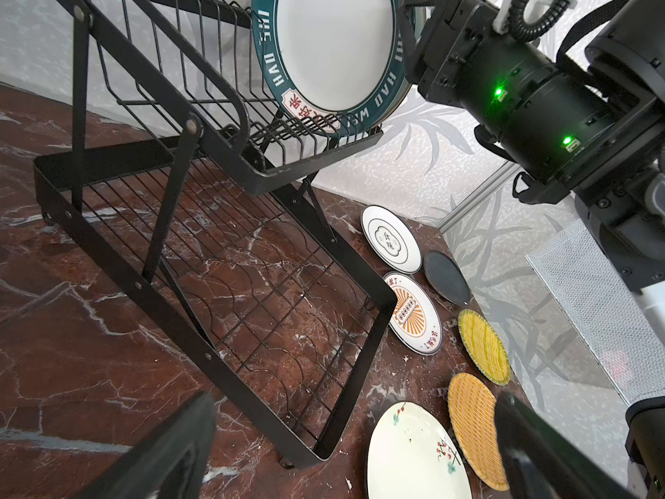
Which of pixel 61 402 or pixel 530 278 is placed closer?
pixel 61 402

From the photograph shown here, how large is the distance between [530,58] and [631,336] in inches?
26.76

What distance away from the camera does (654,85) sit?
0.138m

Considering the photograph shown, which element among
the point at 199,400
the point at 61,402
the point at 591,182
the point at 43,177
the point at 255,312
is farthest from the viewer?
the point at 255,312

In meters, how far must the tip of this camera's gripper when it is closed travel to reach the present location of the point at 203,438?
0.049

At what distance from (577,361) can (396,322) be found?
0.507m

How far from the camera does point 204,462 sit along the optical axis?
9.4 centimetres

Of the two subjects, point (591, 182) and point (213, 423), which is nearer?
point (213, 423)

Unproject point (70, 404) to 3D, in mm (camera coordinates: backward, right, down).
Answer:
(-266, -229, 128)

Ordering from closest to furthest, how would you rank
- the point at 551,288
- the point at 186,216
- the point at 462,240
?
1. the point at 186,216
2. the point at 551,288
3. the point at 462,240

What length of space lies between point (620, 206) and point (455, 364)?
511 millimetres

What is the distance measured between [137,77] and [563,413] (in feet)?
3.209

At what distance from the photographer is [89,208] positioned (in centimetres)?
37.0

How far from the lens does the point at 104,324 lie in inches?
12.29

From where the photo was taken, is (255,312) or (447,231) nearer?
(255,312)

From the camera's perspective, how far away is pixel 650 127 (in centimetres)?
15.0

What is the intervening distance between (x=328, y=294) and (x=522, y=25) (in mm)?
414

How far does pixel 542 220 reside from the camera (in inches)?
29.66

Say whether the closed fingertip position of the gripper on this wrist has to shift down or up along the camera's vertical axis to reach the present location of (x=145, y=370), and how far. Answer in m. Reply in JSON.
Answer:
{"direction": "down", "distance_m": 0.067}

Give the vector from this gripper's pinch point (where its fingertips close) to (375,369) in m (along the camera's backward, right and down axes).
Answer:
(-0.376, 0.066, 0.141)

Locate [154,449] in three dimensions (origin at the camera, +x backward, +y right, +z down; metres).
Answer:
(-0.074, -0.044, 0.047)

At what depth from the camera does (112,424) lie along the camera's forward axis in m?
0.272

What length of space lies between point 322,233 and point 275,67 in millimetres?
251

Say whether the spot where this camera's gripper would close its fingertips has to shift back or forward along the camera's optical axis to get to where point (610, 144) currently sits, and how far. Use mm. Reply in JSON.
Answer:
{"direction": "forward", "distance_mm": 63}

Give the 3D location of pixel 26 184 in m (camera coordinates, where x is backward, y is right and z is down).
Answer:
(-0.349, -0.346, -0.070)

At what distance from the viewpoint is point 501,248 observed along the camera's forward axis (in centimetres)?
83.6

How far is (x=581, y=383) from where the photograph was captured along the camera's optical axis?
635 mm
